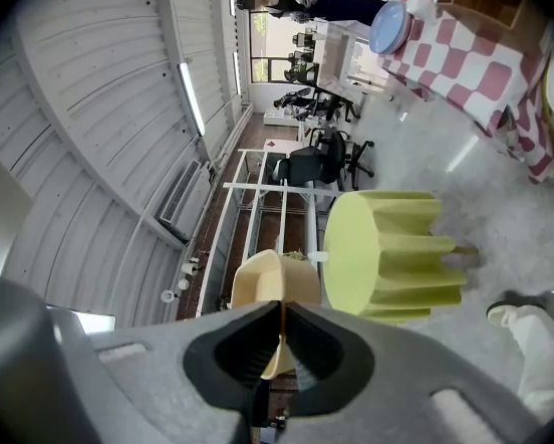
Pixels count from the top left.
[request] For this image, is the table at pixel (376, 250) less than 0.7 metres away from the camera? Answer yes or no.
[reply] Yes
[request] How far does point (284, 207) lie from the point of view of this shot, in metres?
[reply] 2.290 metres
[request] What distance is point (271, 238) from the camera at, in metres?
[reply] 2.785 metres
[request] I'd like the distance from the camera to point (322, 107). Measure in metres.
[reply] 2.016 metres
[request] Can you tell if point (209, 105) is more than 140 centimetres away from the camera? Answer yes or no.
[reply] Yes
